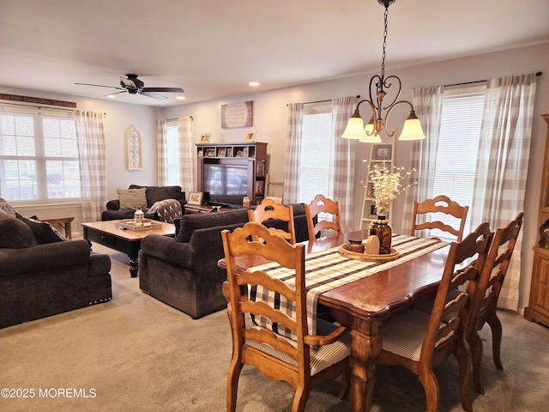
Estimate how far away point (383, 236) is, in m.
2.238
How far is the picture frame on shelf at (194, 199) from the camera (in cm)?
631.6
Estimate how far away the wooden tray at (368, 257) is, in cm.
218.6
